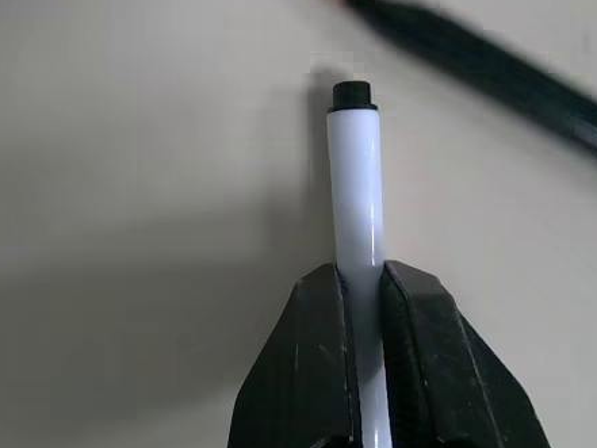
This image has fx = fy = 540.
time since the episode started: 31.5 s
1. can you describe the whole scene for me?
a white marker-like stick with a black end is held between two black gripper fingers over a plain pale surface. a blurry dark pen-like object with a bit of reddish colour at its tip lies toward the top right. there's a soft shadow on the left side.
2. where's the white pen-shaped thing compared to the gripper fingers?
it's between the two black gripper fingers.
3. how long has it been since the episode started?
31.5 seconds
4. How far is the white marker at column 354, row 190 from me, looking through this camera? No need to be exact. Say it as you would aloud.
four inches
5. How far is pixel column 324, row 200 from where the picture was taken? No need to be exact. Say it as you would aloud.
four inches
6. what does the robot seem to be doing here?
it looks like it's gripping a pen-like object, maybe to pick it up or put it down.
